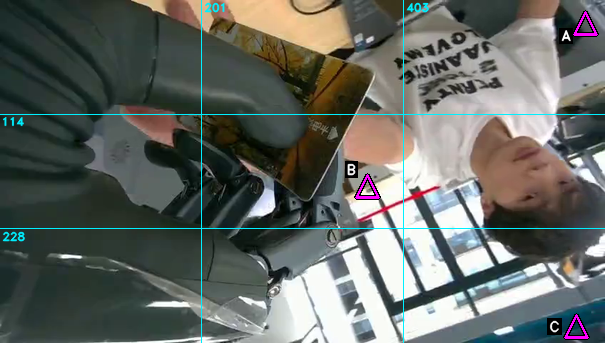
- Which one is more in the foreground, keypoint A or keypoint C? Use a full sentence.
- Between keypoint C and keypoint A, the nearer to the camera turns out to be keypoint A.
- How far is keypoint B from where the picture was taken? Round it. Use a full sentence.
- In this image, the depth of keypoint B is roughly 8 ft.
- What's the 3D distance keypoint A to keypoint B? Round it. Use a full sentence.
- Keypoint B lies at a distance from keypoint A of about 6 ft.
